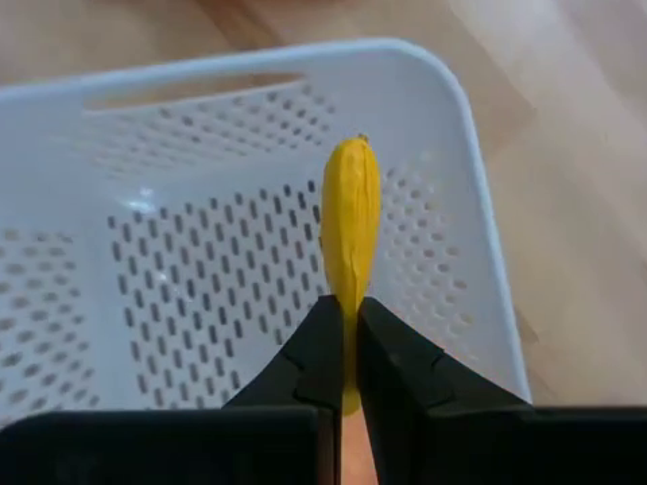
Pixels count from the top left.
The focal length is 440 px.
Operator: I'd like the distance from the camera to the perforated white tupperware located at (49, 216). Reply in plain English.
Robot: The perforated white tupperware located at (49, 216) appears at a camera distance of 0.157 meters.
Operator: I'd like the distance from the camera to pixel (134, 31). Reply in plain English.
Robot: Pixel (134, 31) appears at a camera distance of 0.193 meters.
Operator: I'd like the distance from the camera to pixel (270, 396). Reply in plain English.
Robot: Pixel (270, 396) appears at a camera distance of 0.060 meters.
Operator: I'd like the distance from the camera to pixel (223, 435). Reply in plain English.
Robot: Pixel (223, 435) appears at a camera distance of 0.035 meters.
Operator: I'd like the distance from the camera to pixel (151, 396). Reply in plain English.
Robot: Pixel (151, 396) appears at a camera distance of 0.184 meters.
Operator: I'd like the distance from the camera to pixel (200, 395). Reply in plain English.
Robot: Pixel (200, 395) appears at a camera distance of 0.187 meters.
